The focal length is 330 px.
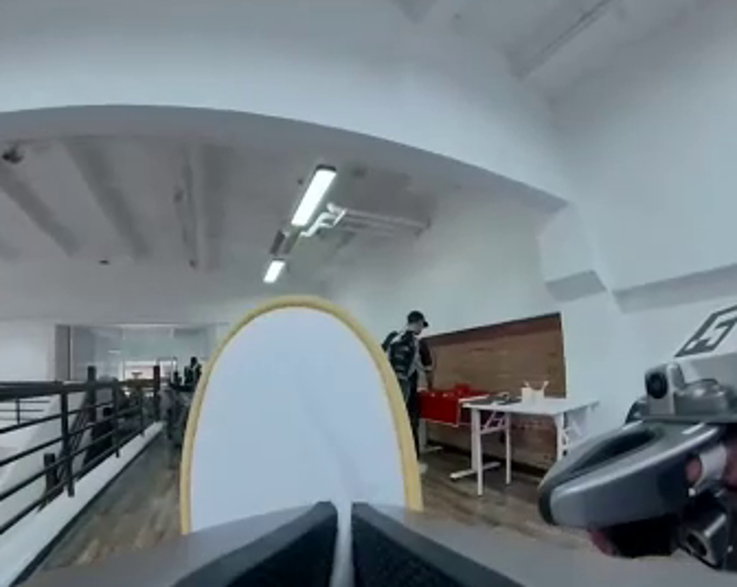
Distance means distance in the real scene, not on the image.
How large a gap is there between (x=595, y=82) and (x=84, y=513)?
4990mm

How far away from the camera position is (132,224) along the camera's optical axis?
4.52 meters

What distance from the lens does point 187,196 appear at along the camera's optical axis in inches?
152.30

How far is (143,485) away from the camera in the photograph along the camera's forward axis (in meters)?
2.34

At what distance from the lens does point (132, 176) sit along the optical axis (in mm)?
3450

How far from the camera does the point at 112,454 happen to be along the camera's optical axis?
2907mm

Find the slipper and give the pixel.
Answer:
[301, 412]

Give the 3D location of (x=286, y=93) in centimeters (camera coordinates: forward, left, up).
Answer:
(141.6, 36.0, 94.1)

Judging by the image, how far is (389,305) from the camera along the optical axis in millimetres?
4810

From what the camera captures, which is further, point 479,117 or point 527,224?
point 527,224

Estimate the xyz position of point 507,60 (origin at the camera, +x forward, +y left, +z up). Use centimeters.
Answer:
(232.6, -111.1, 187.1)

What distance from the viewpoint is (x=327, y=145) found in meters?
1.59

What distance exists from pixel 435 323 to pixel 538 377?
1440 millimetres

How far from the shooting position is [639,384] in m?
1.81

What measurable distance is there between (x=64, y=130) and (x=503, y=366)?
3.63 m

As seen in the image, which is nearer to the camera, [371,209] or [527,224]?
[527,224]

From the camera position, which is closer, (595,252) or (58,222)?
(595,252)

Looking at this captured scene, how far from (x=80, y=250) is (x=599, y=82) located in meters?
7.31
